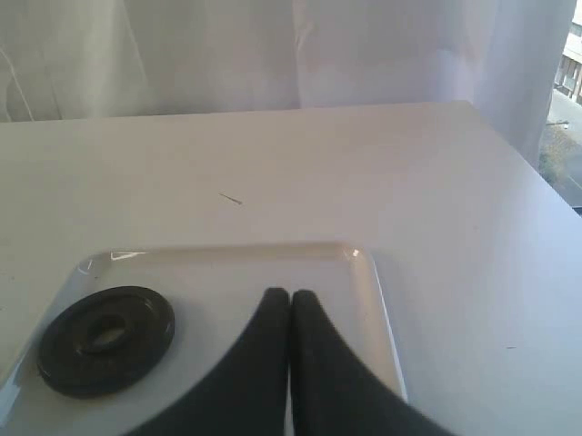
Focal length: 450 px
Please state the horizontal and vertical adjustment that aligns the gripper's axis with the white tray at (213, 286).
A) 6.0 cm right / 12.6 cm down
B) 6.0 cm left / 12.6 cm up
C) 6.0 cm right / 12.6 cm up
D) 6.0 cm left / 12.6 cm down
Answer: D)
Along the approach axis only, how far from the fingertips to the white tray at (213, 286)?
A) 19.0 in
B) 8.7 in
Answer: B)
